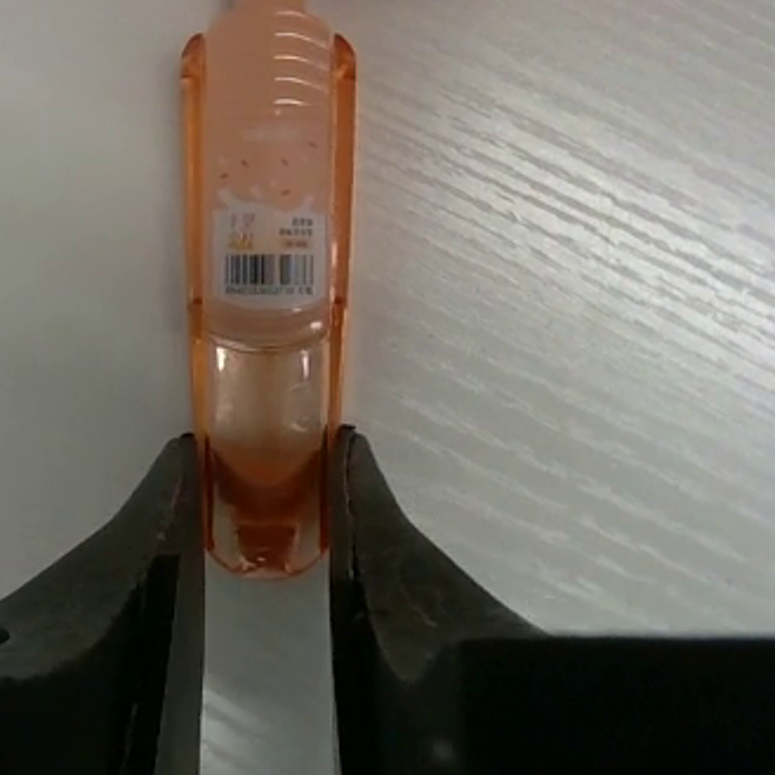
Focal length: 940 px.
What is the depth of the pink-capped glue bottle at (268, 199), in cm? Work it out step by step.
Physical size ≈ 2.4 cm
Opposite edges: (187, 199), (349, 199)
Size in pixels = 349 - 187 = 162 px
Distance = focal length × physical size / size in pixels = 940 × 2.4 / 162 = 13.9 cm
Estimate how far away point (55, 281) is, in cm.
14.9
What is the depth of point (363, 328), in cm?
14.7
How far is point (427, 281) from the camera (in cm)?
14.6
